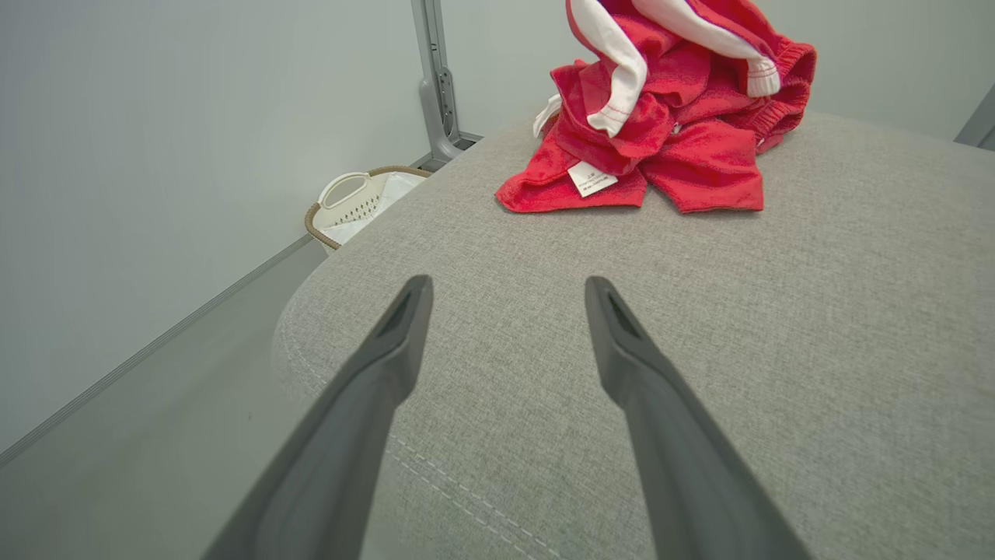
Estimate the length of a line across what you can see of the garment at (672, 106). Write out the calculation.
Actual span ≈ 20.8 cm
Edges: (546, 106), (805, 106)
Span in the image = 805 − 546 = 259 px
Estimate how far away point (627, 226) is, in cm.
24.4
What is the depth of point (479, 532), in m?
0.15
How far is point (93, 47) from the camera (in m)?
0.38
